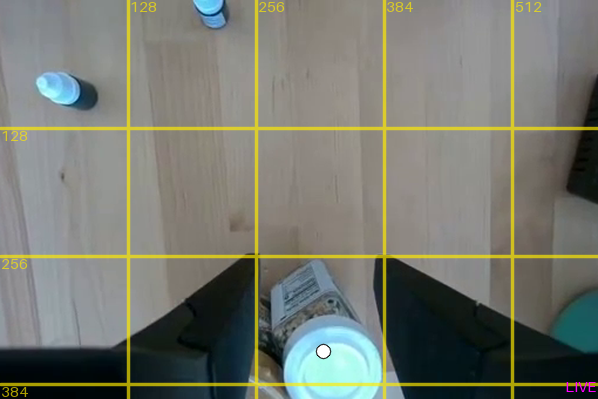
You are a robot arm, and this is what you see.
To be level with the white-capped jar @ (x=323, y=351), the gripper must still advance 39 millimetres.
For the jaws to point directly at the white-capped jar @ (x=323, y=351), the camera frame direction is down.
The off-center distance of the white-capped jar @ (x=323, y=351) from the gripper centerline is 6 millimetres to the right.
